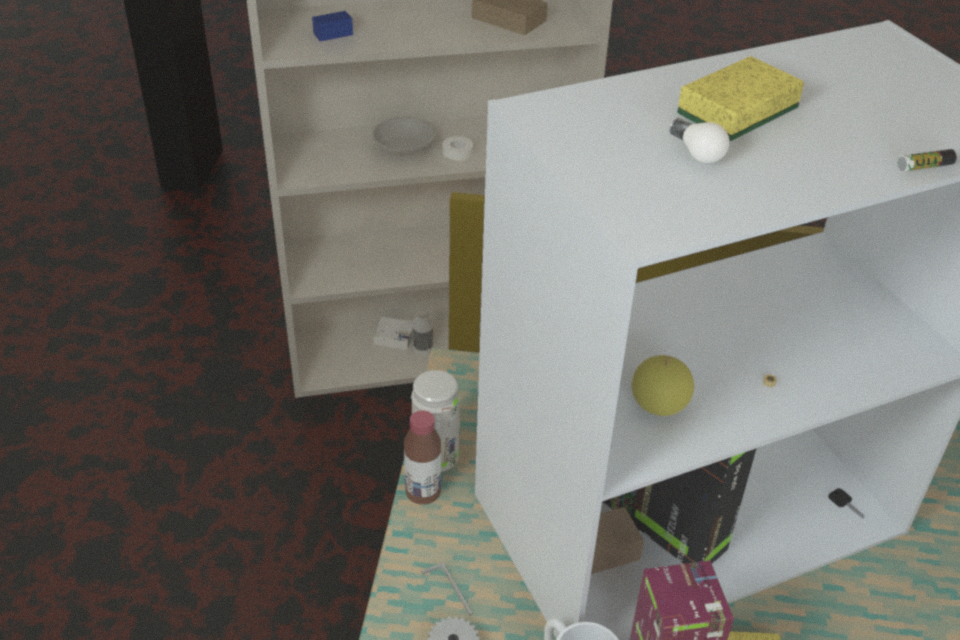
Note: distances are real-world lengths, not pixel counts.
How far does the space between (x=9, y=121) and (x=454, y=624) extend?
2835mm

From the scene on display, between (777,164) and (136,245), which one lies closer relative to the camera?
(777,164)

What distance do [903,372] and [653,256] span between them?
1.536 feet

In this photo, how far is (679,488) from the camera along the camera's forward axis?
125.9 cm

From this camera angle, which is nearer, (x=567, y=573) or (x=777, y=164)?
(x=777, y=164)

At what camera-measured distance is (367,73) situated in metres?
2.286

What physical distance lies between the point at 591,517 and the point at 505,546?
0.309 metres

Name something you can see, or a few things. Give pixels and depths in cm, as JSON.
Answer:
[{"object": "hex key", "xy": [452, 583], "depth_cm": 129.4}, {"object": "battery", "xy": [927, 160], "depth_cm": 94.9}]

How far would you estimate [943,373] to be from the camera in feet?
3.855

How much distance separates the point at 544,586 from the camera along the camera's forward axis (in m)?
1.239

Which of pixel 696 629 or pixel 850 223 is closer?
pixel 696 629

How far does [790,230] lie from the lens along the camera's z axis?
168.1 centimetres

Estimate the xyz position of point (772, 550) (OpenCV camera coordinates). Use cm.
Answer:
(36.2, 28.5, 134.1)

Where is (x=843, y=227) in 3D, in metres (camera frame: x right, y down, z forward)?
(0.446, -0.114, 1.330)

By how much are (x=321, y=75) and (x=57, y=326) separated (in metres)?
1.007

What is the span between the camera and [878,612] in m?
1.284

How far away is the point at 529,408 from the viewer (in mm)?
1137

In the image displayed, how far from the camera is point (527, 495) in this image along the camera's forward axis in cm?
121.3
